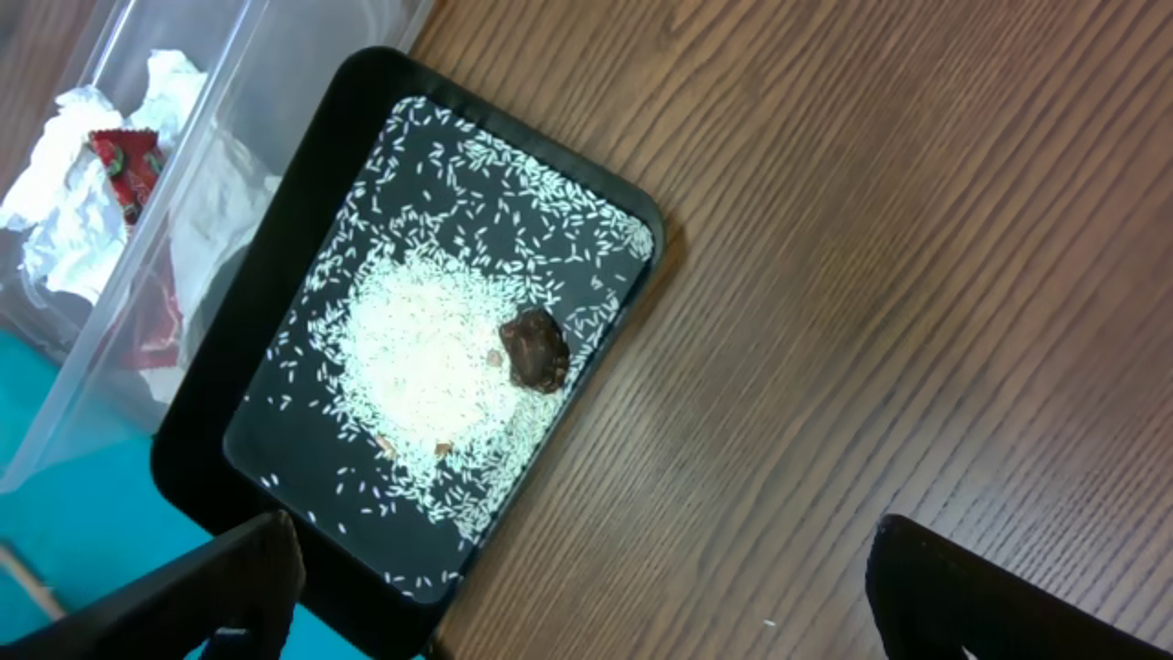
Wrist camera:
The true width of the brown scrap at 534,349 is 3.1cm.
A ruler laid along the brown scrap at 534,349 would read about 4.6cm.
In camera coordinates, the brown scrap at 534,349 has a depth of 30.3cm.
